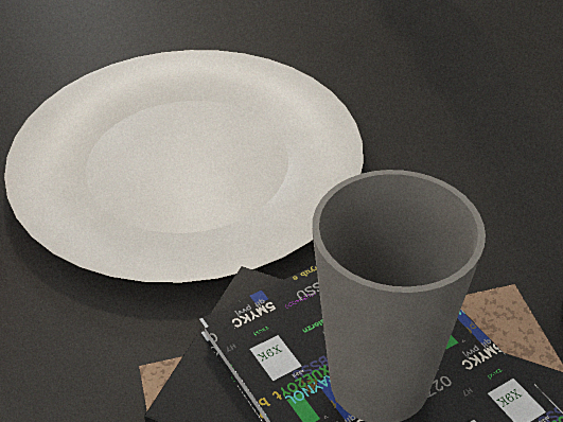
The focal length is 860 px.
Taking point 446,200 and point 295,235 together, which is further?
point 295,235

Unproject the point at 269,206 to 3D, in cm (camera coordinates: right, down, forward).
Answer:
(-0.8, -0.3, 61.4)

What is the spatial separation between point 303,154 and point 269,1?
0.777 feet

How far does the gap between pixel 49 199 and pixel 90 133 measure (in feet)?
0.273

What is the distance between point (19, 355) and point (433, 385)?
25.7 cm

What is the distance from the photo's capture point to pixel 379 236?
40.4 cm

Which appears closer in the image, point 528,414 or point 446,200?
point 446,200

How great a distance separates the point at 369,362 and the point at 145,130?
361 millimetres

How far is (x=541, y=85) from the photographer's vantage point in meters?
0.725

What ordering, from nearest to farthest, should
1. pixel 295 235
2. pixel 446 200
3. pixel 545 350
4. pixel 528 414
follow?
1. pixel 446 200
2. pixel 528 414
3. pixel 545 350
4. pixel 295 235

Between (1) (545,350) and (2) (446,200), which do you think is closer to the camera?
(2) (446,200)

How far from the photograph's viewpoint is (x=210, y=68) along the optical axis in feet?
2.380

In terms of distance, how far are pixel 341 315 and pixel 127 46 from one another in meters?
0.482

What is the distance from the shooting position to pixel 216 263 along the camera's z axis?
56.3cm

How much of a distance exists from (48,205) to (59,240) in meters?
0.040

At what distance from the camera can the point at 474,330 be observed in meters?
0.458

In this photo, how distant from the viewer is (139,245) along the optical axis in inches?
22.88

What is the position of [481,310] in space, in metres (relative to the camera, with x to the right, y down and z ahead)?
(0.121, 0.060, 0.516)

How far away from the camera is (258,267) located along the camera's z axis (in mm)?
579

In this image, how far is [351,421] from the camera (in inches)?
16.49

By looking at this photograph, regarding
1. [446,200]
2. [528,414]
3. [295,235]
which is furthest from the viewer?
[295,235]

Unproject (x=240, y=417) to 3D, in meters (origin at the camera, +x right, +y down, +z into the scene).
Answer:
(-0.021, 0.105, 0.436)

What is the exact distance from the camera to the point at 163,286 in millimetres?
568
